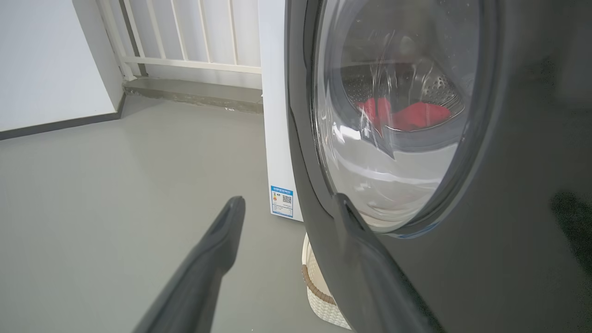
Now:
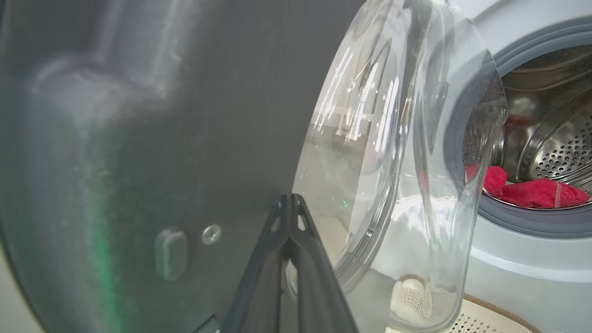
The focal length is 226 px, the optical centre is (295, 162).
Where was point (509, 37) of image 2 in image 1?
out of view
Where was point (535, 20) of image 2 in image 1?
out of view
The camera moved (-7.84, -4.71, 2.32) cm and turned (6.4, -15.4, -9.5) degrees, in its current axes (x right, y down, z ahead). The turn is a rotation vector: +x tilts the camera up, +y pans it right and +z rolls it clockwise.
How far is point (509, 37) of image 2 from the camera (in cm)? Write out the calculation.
Match in image 1: out of view, so can't triangulate
Estimated depth ~ 28.8 cm
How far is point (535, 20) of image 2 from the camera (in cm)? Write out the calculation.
Match in image 1: out of view, so can't triangulate
Estimated depth ~ 26.8 cm
